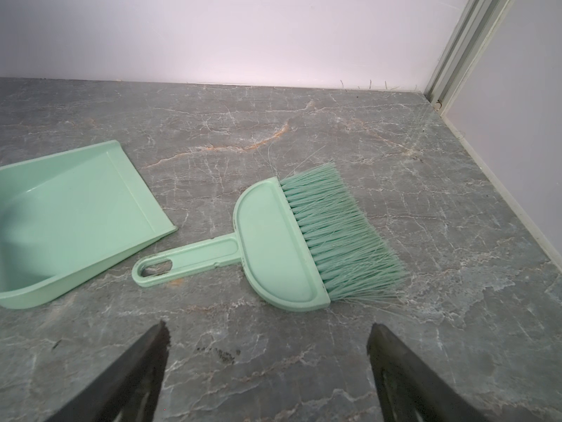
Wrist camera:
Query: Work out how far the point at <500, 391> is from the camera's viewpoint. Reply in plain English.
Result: The distance between the lens and the point at <500, 391> is 15cm.
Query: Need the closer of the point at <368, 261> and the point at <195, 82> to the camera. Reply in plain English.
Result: Of the two, the point at <368, 261> and the point at <195, 82>, the one nearest the camera is the point at <368, 261>.
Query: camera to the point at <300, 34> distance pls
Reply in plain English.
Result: The distance from the camera to the point at <300, 34> comes out to 36cm.
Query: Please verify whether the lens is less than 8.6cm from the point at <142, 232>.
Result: no
